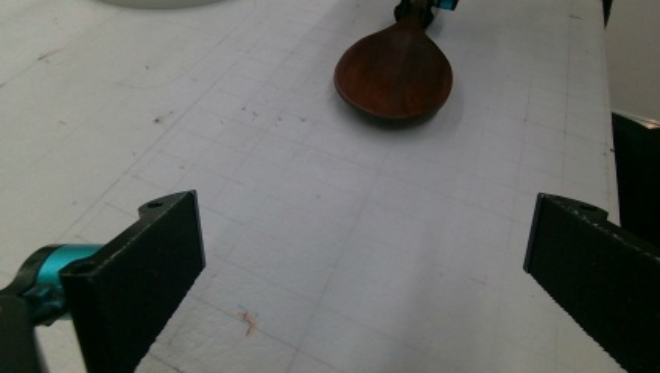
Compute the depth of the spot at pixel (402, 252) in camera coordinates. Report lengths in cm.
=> 15.8 centimeters
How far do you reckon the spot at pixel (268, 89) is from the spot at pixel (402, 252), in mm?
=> 139 millimeters
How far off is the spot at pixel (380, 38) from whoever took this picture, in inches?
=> 9.0 inches
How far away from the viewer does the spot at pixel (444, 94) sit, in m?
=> 0.210 meters
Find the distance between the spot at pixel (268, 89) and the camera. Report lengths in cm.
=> 22.6 centimeters
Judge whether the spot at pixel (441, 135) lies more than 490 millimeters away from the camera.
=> no
